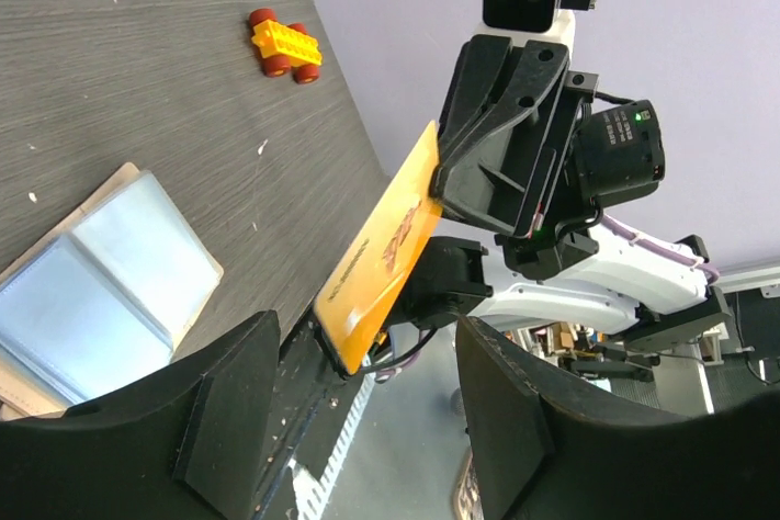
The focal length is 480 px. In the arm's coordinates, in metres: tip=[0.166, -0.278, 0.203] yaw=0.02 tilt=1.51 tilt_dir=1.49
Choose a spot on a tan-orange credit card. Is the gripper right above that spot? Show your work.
Tan-orange credit card: pixel (359, 293)
Going straight down, the gripper lands at: (338, 329)
Offset right in the picture ~ 0.004 m
Offset up in the picture ~ 0.014 m
Picture right, in the arm's axes = (cos(yaw), sin(yaw)) = (cos(0.02), sin(0.02)) = (1.000, 0.020)
Picture up, in the arm's axes = (-sin(yaw), cos(yaw)) = (-0.020, 1.000)
Move = offset right * picture right + offset up * picture up = 0.004 * (1.000, 0.020) + 0.014 * (-0.020, 1.000) = (0.004, 0.014) m
Target = tip + move = (0.166, -0.278) + (0.004, 0.014) = (0.170, -0.264) m
Distance to move = sqrt(0.004**2 + 0.014**2) = 0.015 m
Lined up (within 0.02 m)? 0.015 < 0.02, so yes
